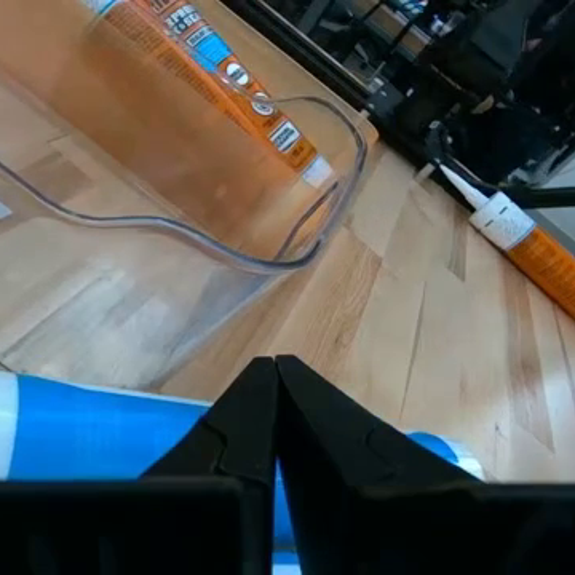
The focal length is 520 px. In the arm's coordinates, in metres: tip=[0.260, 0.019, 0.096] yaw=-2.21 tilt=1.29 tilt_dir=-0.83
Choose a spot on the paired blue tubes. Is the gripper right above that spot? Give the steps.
Paired blue tubes: at (85, 440)
Spot straight below the gripper: (82, 568)
Offset right in the image ≈ -0.020 m
Offset up in the image ≈ 0.016 m
Image right, in the arm's axes = (cos(yaw), sin(yaw)) = (cos(-2.21), sin(-2.21)) = (-0.597, -0.803)
Image up, in the arm's axes = (-sin(yaw), cos(yaw)) = (0.803, -0.597)
Move = offset right × image right + offset up × image up = -0.020 × (-0.597, -0.803) + 0.016 × (0.803, -0.597) = (0.025, 0.007) m
Goal = tip + move = (0.260, 0.019) + (0.025, 0.007) = (0.285, 0.026) m
Distance to move = √(0.025² + 0.007²) = 0.026 m
Lined up (within 0.02 m)? 0.026 ≥ 0.02, so no
